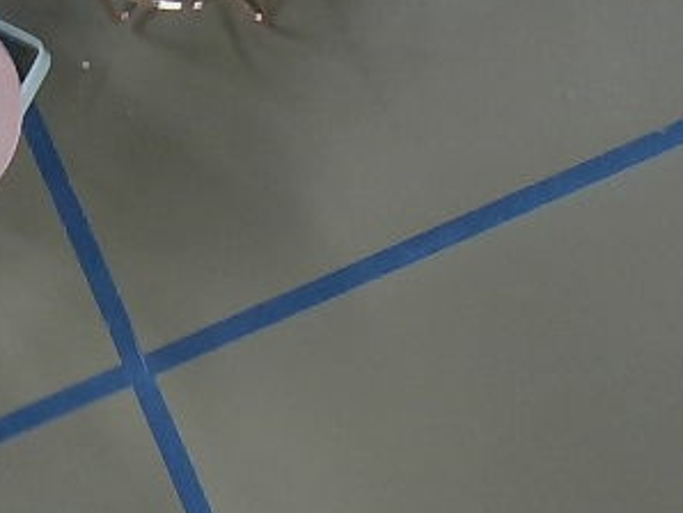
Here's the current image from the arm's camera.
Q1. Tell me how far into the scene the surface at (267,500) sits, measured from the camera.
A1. It's about 16.5 inches away.

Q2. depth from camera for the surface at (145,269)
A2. Roughly 16.8 inches from the viewpoint.

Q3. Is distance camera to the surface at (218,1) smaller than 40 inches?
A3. Yes

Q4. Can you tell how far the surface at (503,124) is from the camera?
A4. Looks like 17.3 inches.

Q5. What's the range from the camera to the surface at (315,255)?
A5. Looks like 17.0 inches.

